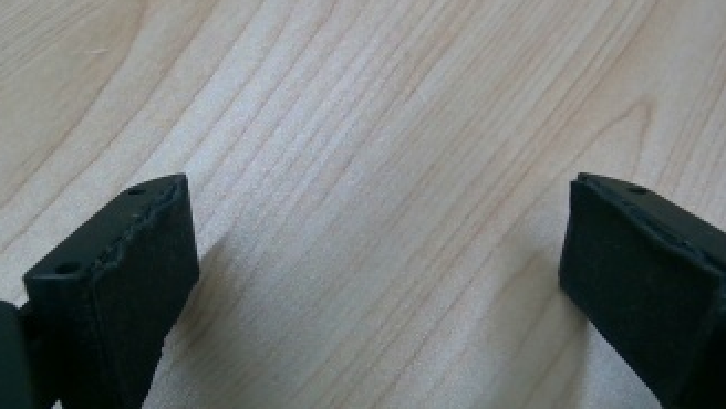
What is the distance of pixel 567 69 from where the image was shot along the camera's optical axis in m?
0.129

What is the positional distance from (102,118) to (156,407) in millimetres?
71

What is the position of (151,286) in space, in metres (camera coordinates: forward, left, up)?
(0.074, 0.033, -0.013)

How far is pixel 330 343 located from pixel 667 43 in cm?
12.1

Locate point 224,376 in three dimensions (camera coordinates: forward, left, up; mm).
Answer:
(93, 27, -34)

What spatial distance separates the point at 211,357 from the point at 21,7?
0.115 meters

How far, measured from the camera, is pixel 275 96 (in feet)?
0.401

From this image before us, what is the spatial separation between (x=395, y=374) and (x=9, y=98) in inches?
4.60

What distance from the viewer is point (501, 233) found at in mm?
108

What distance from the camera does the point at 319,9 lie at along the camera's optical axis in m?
0.135

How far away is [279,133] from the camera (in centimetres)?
11.8

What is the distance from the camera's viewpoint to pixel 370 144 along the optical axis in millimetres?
117

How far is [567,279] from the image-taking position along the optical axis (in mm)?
101

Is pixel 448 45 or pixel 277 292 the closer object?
pixel 277 292

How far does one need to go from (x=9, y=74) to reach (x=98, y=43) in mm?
24

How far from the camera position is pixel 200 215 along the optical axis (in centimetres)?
10.8

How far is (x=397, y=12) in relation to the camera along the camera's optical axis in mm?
136

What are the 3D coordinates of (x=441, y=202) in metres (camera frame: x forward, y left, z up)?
(0.111, -0.018, 0.000)

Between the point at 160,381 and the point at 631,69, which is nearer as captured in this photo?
the point at 160,381

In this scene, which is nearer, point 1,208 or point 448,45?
point 1,208

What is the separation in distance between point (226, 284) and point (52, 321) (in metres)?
0.043
